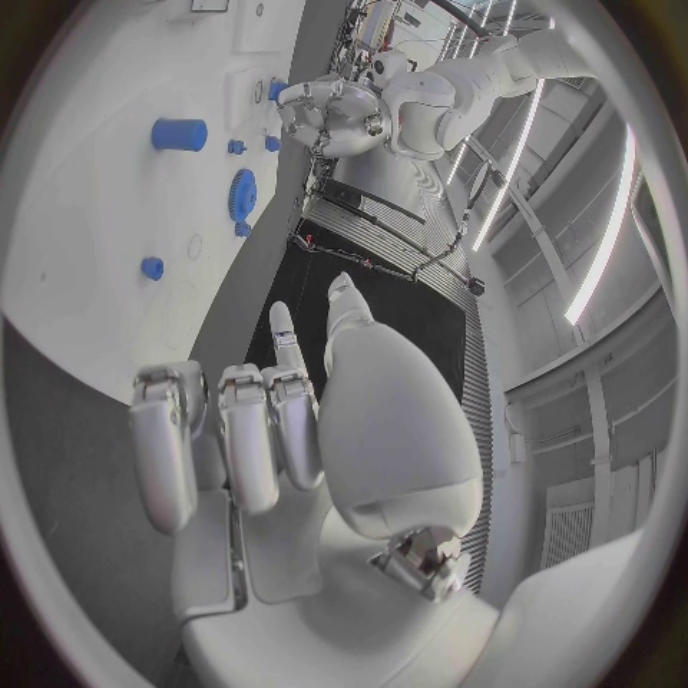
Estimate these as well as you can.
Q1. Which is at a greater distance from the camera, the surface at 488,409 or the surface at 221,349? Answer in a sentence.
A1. Of the pair the surface at 488,409 and the surface at 221,349, the one farther out is the surface at 488,409.

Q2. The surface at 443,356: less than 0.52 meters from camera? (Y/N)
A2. N

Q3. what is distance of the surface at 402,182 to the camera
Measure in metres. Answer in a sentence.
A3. The distance between the lens and the surface at 402,182 is 0.68 meters.

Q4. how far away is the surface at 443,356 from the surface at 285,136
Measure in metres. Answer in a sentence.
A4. A string stretched from the surface at 285,136 to the surface at 443,356 would measure 1.30 meters.

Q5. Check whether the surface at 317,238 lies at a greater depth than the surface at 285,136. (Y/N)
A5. Y

